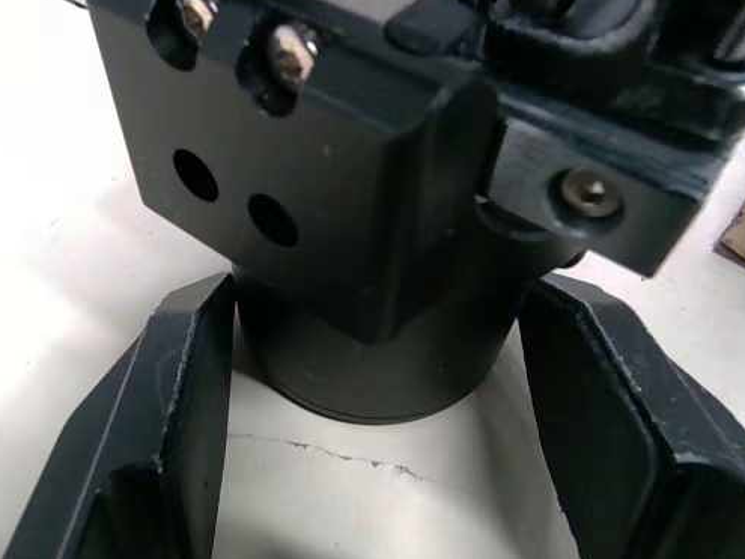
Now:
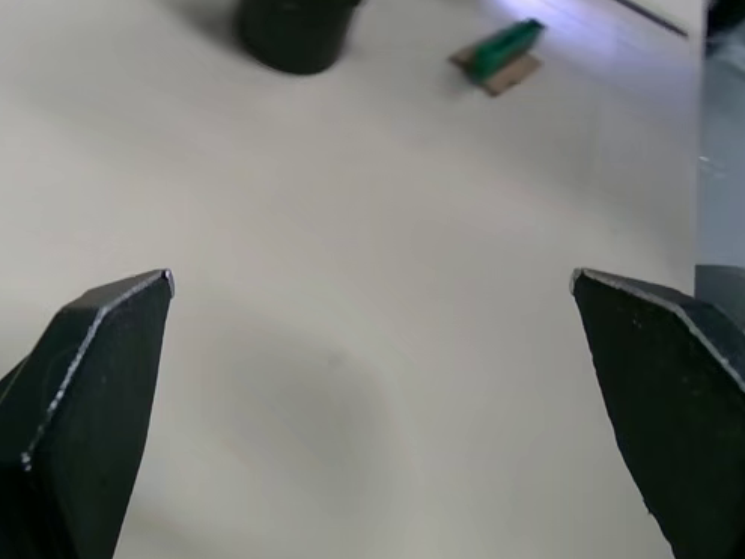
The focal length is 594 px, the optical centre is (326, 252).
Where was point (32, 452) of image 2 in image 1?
on the gripper
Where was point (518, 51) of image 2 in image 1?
out of view
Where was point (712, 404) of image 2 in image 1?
on the gripper
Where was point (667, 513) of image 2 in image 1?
on the gripper
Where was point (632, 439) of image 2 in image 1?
on the gripper
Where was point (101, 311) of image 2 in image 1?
on the gripper
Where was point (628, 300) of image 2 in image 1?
on the gripper
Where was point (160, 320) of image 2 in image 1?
on the gripper
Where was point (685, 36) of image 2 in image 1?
out of view
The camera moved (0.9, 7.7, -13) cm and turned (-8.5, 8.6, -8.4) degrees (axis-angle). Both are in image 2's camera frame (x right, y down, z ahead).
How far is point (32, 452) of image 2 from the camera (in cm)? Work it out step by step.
Same point in image 1: it moves with the camera, so can't triangulate
Estimated depth ≈ 5.7 cm
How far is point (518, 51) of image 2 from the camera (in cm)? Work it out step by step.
Same point in image 1: out of view, so can't triangulate
Estimated depth ≈ 26.1 cm
